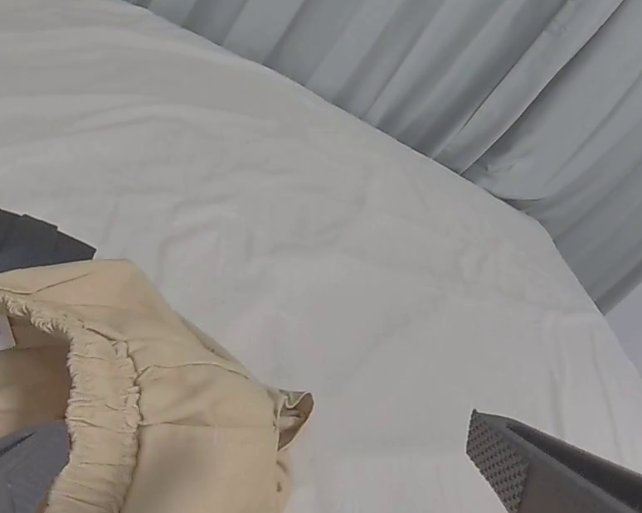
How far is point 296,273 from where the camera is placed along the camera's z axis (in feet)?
1.674

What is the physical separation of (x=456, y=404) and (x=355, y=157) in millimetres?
581

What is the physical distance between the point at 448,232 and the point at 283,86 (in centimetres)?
52.2

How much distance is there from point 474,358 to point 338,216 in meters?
0.296

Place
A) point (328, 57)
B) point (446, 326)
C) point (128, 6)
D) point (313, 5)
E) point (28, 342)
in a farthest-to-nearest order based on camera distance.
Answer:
point (328, 57) > point (313, 5) > point (128, 6) > point (446, 326) > point (28, 342)

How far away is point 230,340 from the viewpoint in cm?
38.6

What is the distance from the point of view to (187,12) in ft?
3.127

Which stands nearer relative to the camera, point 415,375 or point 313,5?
point 415,375

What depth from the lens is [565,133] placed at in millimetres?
1326

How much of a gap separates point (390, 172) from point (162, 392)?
893mm

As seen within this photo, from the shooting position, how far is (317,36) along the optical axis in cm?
104.5

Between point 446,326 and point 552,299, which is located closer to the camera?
point 446,326

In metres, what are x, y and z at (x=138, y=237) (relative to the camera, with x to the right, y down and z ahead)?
(-0.179, -0.017, 0.399)

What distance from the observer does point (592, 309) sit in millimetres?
1255

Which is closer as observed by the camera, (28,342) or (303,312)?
(28,342)

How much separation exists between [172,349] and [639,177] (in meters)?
1.922

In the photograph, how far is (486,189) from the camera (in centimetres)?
143.8

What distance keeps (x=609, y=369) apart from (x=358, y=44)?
3.442 feet

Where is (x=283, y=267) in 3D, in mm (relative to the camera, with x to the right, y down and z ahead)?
(-44, 13, 505)

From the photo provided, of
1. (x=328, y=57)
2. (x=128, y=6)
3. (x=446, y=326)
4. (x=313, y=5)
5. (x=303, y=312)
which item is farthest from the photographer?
(x=328, y=57)

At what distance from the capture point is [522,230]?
135.6 centimetres

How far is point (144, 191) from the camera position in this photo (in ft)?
1.472

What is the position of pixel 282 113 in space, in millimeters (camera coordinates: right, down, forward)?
(-77, -297, 864)
